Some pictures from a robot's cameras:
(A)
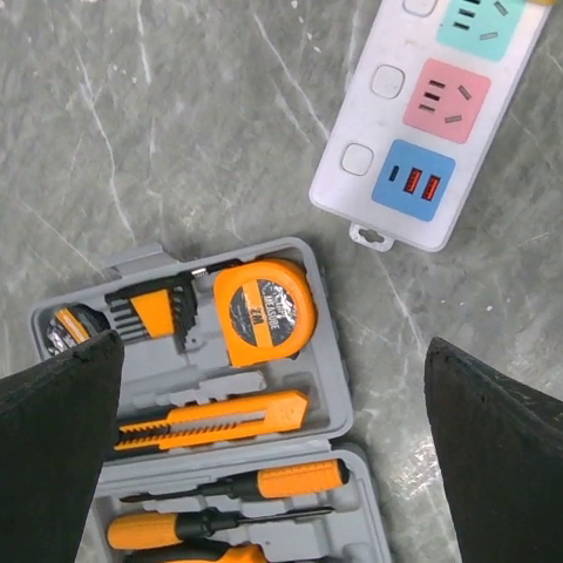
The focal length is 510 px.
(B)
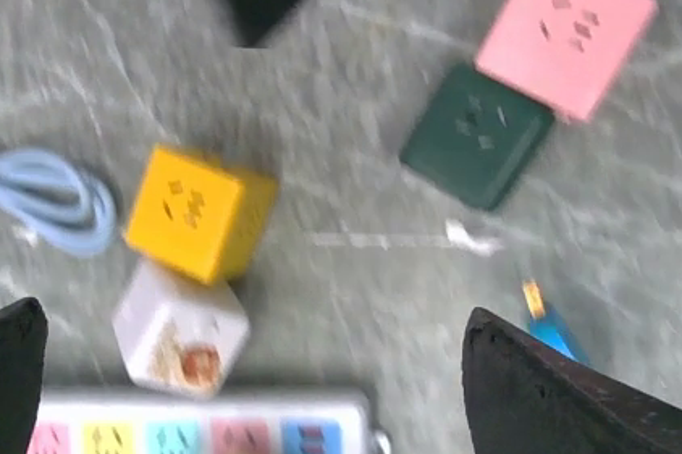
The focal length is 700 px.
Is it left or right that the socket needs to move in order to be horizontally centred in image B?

right

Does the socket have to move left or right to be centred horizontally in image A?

left

